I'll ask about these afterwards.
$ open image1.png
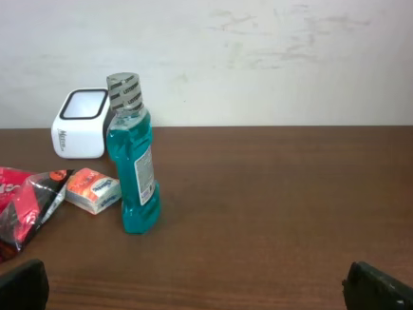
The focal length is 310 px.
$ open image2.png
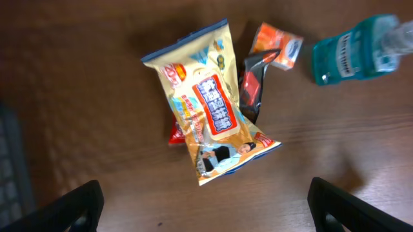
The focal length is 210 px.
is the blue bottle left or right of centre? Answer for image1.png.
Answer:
left
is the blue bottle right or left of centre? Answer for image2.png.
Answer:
right
